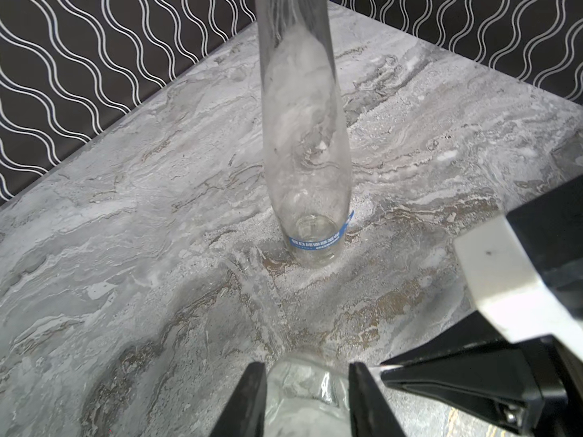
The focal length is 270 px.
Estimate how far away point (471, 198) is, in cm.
36.1
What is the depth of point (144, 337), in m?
0.31
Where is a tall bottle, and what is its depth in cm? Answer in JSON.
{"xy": [307, 161], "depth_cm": 18.2}
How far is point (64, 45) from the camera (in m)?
0.40
